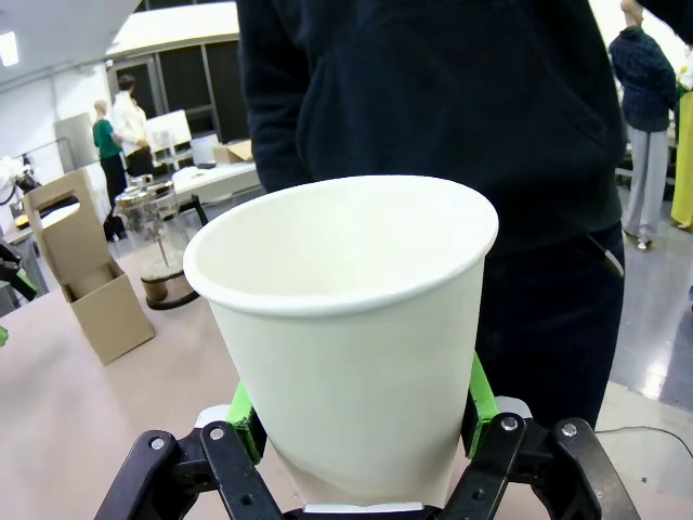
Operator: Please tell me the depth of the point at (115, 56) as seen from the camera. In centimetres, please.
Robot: About 445.9 centimetres.
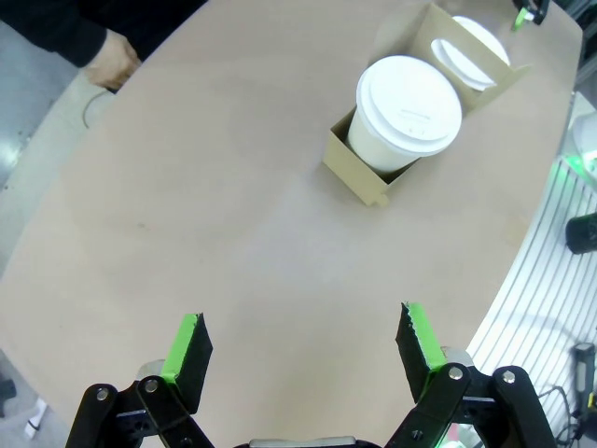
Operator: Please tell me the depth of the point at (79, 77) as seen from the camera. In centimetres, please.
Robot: About 140.2 centimetres.
